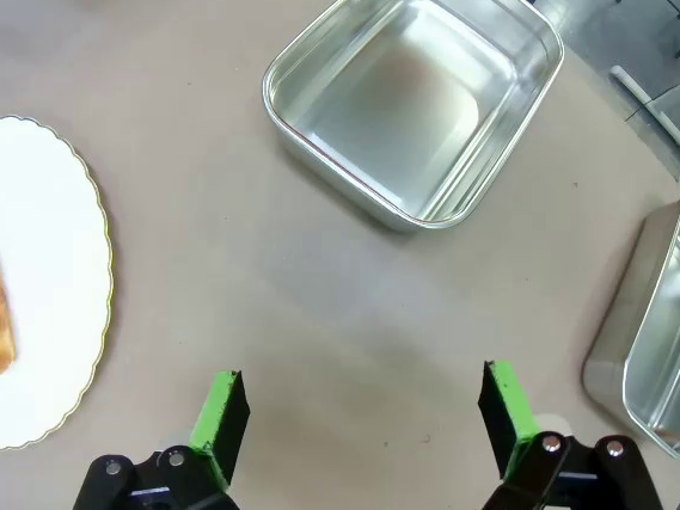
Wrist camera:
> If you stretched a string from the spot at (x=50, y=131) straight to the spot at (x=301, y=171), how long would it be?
168 millimeters
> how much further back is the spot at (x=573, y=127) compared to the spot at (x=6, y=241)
69 millimeters
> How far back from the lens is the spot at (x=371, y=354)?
250 millimeters
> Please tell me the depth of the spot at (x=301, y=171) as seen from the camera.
259 millimeters
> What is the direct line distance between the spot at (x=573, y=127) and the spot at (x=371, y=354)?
231 millimeters
